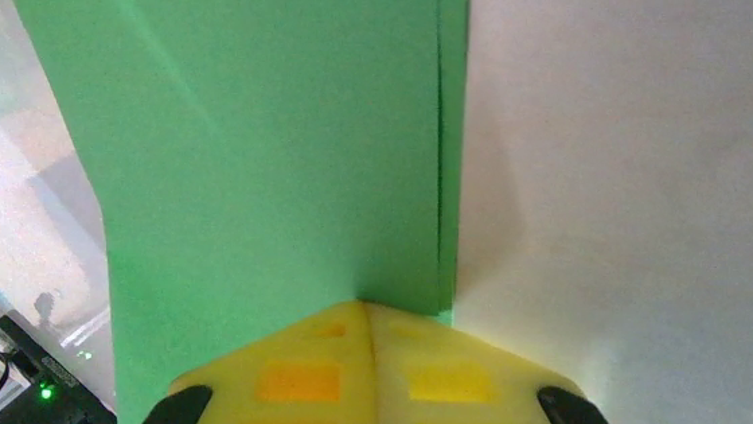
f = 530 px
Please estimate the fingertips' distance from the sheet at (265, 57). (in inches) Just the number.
2.1

